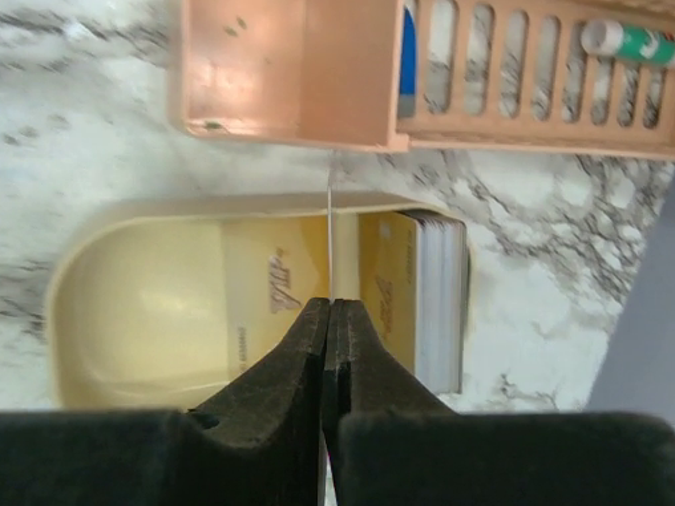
Looking through the camera, point (136, 364) is about 27.2 cm away.
Looking through the camera, point (186, 496) is about 3.5 cm away.
Looking through the camera, point (348, 251) is about 29.8 cm away.
Looking through the camera, point (25, 21) is about 22.3 cm away.
Looking through the camera, point (263, 39) is about 25.8 cm away.
Looking through the camera, point (642, 302) is about 42.8 cm away.
Relative to the camera, point (432, 264) sits at a depth of 25.3 cm.
Taking depth into account, point (186, 496) and point (25, 21) are 24.1 cm apart.
